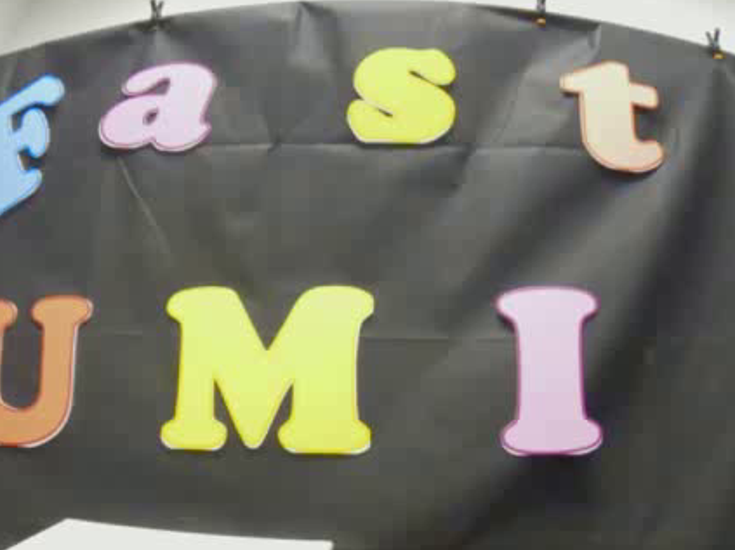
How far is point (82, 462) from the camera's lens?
2.620 ft

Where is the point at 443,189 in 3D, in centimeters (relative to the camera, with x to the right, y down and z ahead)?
(12.4, -16.7, 93.2)

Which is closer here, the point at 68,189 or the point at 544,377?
the point at 544,377

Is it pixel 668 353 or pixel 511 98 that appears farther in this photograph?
pixel 511 98

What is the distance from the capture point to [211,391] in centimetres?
85.3

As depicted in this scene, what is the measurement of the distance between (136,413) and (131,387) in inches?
1.90

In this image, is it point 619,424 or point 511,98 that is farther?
point 511,98

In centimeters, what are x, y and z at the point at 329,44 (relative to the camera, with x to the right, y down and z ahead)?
(-8.2, -52.7, 101.4)

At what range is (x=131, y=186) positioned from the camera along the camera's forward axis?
921mm

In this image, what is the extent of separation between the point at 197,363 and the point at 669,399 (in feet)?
2.536

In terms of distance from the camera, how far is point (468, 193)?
3.024 feet

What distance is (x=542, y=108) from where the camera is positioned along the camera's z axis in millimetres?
948

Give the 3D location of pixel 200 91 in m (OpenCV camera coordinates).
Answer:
(-0.310, -0.411, 0.973)

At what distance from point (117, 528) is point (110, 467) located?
0.153 meters

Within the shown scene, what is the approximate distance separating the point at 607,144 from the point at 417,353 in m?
0.543

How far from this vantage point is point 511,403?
0.821m

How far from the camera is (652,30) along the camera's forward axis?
3.183ft

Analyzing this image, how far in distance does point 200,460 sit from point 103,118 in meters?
0.738

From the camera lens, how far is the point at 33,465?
805 mm

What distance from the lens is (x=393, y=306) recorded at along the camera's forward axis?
89.3cm

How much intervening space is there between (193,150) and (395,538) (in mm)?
835
